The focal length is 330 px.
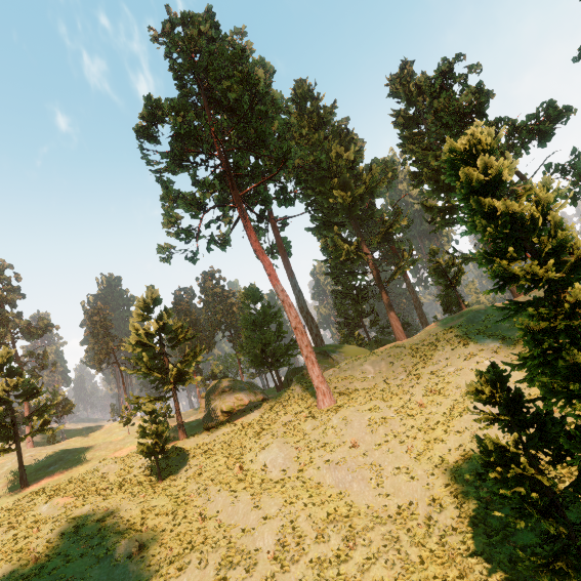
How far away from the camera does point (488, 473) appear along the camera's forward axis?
11993 mm

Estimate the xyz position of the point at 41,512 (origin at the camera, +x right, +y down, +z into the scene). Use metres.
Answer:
(-19.03, 17.03, 24.41)

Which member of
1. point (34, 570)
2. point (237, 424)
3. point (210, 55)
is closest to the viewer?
point (34, 570)

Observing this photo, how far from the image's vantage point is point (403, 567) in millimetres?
14999

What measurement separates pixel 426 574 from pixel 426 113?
33.2 meters

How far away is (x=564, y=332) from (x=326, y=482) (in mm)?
16890

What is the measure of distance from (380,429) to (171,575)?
15.5m

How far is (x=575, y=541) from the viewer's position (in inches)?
415

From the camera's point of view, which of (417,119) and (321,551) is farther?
(417,119)

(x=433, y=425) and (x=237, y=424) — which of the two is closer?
(x=433, y=425)

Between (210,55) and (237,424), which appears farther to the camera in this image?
(210,55)

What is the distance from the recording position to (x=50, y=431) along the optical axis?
31.6 m

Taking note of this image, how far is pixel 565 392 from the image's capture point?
933 cm

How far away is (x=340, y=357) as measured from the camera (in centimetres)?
4246

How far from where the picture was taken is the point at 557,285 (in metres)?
10.2

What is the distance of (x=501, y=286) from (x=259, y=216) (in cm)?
3119

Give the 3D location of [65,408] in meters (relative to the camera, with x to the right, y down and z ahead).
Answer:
(-39.95, 20.99, 57.32)

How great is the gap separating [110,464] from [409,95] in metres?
61.1

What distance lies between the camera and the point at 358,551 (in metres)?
16.1

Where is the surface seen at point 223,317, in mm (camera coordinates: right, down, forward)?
(-13649, 5592, 67067)

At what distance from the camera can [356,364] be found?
3616 cm

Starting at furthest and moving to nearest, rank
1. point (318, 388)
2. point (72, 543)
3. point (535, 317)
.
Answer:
point (318, 388)
point (72, 543)
point (535, 317)

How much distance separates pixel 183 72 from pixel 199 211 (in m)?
18.2
